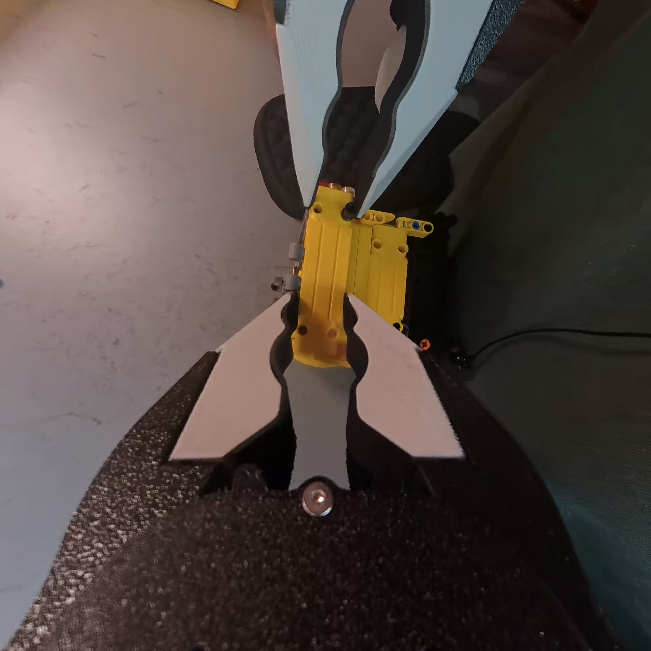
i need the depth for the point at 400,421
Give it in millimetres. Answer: about 72 millimetres
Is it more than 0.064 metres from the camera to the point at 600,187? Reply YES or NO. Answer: YES
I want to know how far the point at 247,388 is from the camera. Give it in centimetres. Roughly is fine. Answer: about 8 centimetres
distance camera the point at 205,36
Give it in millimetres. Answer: about 264 millimetres
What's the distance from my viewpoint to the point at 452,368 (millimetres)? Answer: about 203 millimetres
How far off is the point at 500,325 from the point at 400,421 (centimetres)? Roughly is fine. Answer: about 14 centimetres
